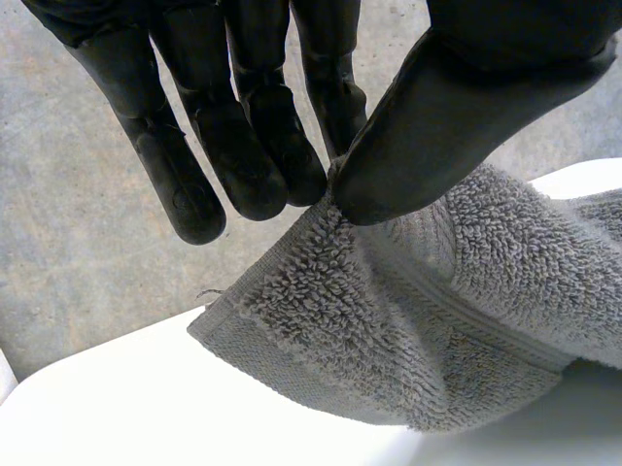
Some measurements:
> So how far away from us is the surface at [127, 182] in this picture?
0.585 m.
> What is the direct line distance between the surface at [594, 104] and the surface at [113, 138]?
1.049 m.
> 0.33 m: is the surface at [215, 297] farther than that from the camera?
Yep.
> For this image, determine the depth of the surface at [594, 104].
0.909 m.
